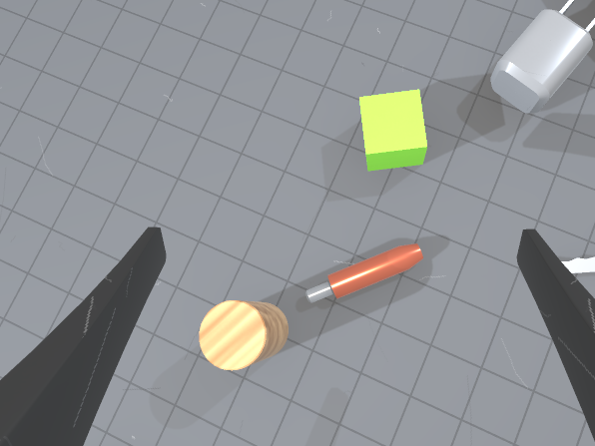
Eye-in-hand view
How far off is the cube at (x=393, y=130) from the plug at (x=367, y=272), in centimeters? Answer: 5.6
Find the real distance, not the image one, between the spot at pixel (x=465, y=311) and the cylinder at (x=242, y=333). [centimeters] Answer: 9.0
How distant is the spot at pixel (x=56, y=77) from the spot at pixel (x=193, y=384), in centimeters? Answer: 15.5
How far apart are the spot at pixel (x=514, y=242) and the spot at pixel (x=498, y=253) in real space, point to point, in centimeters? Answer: 0.8
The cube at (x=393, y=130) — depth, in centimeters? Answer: 19.0
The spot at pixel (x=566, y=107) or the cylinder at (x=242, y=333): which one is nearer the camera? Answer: cylinder at (x=242, y=333)
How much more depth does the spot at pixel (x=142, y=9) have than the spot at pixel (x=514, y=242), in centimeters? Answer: 4.8
